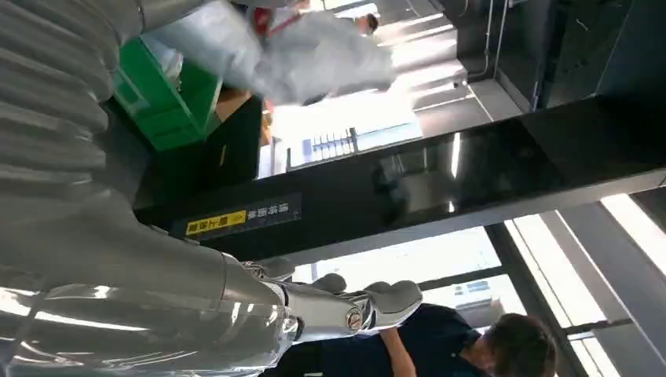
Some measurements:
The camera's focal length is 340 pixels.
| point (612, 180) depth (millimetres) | 360 |
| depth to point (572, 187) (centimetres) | 36.6 |
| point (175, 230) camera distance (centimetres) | 45.5 |
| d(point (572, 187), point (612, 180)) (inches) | 1.6 |
